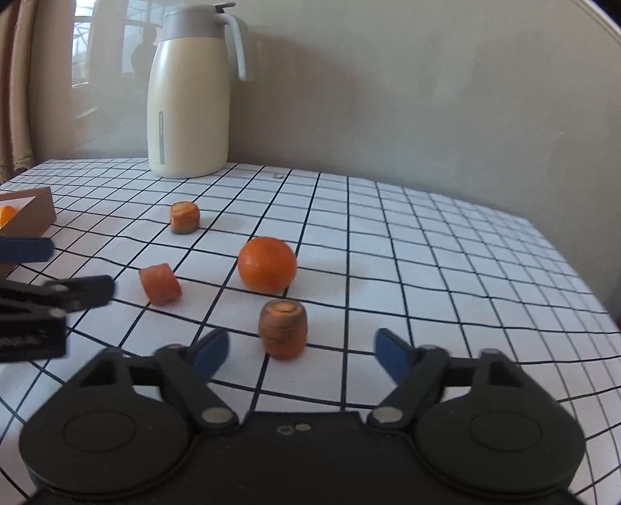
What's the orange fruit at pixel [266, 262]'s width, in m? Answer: 0.042
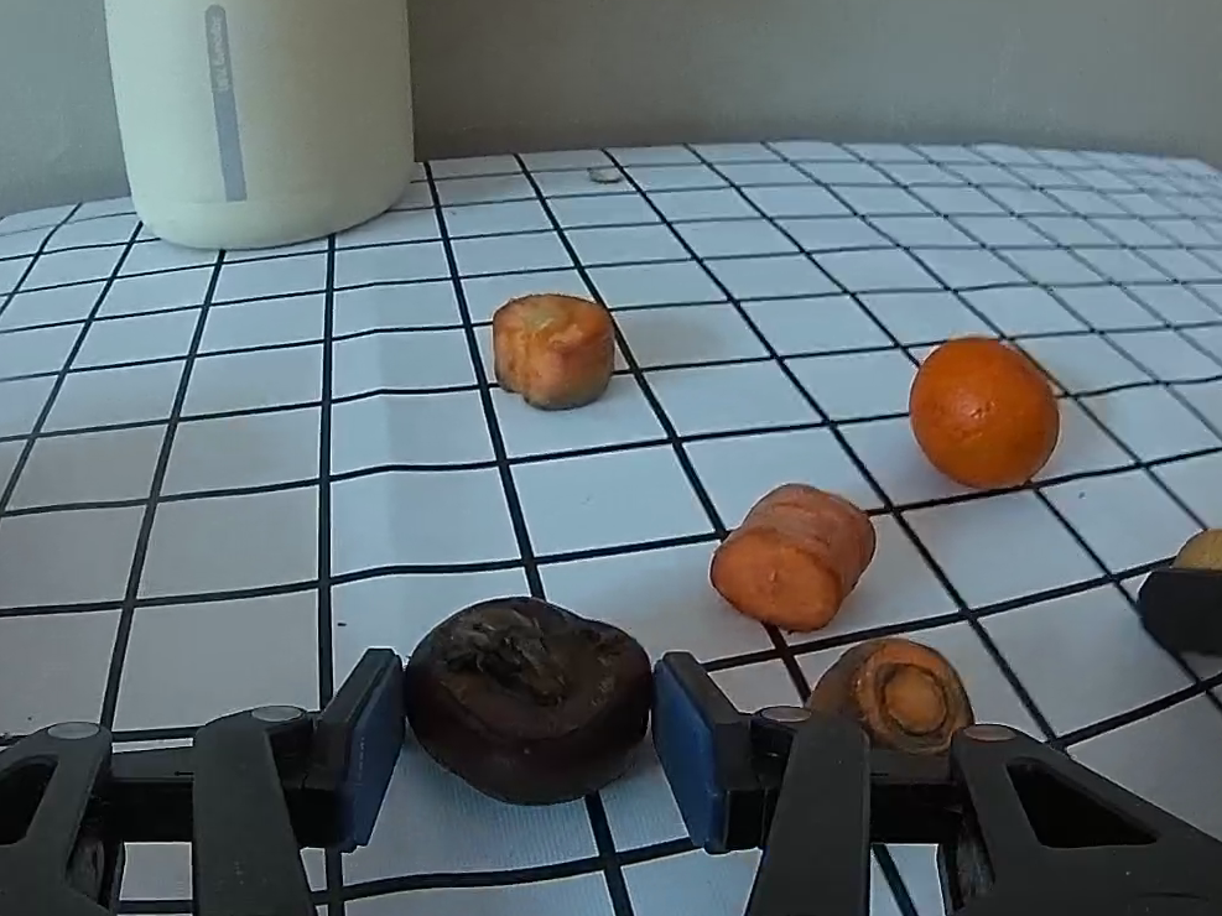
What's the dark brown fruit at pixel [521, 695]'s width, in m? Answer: 0.039
